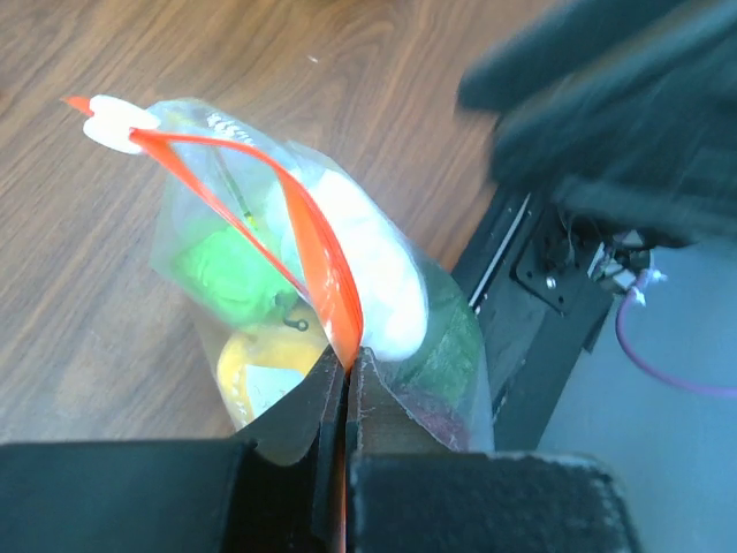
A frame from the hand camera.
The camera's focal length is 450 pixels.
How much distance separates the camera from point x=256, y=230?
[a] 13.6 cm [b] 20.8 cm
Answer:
a
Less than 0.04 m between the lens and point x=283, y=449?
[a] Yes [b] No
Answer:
b
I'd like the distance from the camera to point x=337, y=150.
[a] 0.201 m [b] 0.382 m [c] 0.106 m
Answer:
b
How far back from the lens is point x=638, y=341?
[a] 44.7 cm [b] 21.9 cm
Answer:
a
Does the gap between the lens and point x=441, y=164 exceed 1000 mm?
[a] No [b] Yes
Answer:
a
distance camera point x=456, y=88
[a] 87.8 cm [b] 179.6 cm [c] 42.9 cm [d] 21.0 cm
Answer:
c
